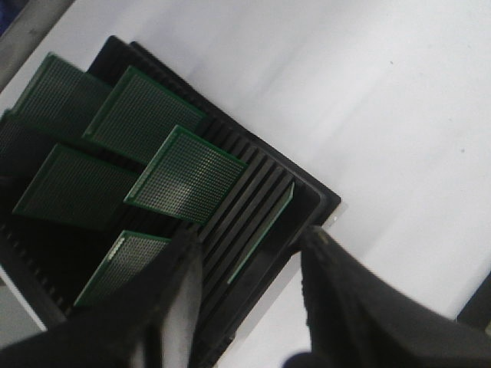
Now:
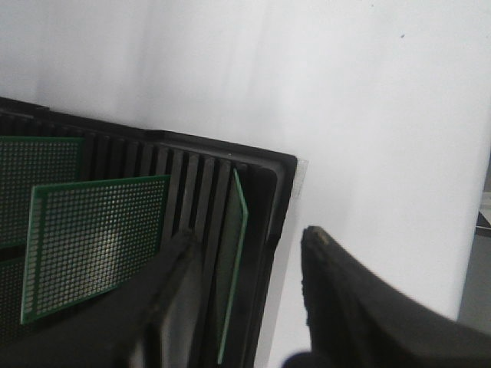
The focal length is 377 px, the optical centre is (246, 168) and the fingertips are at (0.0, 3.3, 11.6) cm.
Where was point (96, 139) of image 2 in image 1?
[214, 120]
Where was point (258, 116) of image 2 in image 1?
[328, 158]
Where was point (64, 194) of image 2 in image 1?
[188, 139]
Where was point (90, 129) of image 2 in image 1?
[213, 112]
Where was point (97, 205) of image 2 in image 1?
[200, 157]
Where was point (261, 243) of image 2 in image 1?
[285, 243]
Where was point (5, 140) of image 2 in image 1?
[164, 91]
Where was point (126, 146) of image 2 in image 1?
[231, 133]
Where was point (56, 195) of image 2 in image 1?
[184, 137]
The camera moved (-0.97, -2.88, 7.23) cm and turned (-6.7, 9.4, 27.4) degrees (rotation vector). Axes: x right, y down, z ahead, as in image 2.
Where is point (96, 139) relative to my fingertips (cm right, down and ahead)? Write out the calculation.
Same point in image 1: (214, 120)
Lens distortion: small
With the camera's turn undone = (214, 120) rotated by (6.7, -9.4, -27.4) degrees = (121, 110)
Parallax in y = 110 - 139 = -29 px
Pixels from centre = 110 - 168 = -58 px
Depth = (focal length · move down - pixels from centre · move ahead) / parallax = (377 · (-2.88) - (-58) · 7.23) / (-29) = (-1085.76 - (-419.34)) / (-29) = -666.42 / (-29) = 23.0 cm
Right of the camera = (x - centre x) · depth / focal length = (96 - 246) · 23.0 / 377 = -9.2 cm
Down from the camera = (y - centre y) · depth / focal length = (139 - 168) · 23.0 / 377 = -1.8 cm
From the fingertips = (right, down, depth) - fingertips = (-9.2, -1.8, 23.0) - (0.0, 3.3, 11.6) = (-9.2, -5.1, 11.4) cm
Would the fingertips close on that exact spot? no
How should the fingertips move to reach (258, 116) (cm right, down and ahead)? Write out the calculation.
Same point in image 1: (328, 158)
Lens distortion: small
With the camera's turn undone = (328, 158) rotated by (6.7, -9.4, -27.4) degrees = (244, 94)
Parallax in y = 94 - 116 = -22 px
Pixels from centre = 94 - 168 = -74 px
Depth = (focal length · move down - pixels from centre · move ahead) / parallax = (377 · (-2.88) - (-74) · 7.23) / (-22) = (-1085.76 - (-535.02)) / (-22) = -550.74 / (-22) = 25.0 cm
Right of the camera = (x - centre x) · depth / focal length = (258 - 246) · 25.0 / 377 = 0.8 cm
Down from the camera = (y - centre y) · depth / focal length = (116 - 168) · 25.0 / 377 = -3.4 cm
From the fingertips = (right, down, depth) - fingertips = (0.8, -3.4, 25.0) - (0.0, 3.3, 11.6) = (0.8, -6.7, 13.4) cm
Would the fingertips close on that exact spot? no
